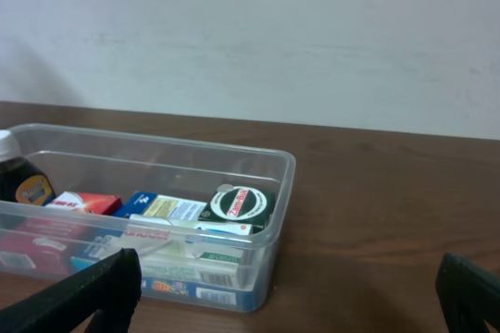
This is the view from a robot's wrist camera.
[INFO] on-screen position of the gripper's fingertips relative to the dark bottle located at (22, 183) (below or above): below
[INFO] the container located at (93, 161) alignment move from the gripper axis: 23 cm left, 7 cm down
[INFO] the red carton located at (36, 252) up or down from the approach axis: down
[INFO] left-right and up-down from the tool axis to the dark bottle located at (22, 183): 26 cm left, 7 cm down
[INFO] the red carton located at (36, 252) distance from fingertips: 28 cm
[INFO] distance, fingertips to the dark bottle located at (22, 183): 33 cm
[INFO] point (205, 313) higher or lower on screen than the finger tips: lower
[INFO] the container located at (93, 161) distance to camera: 35 cm
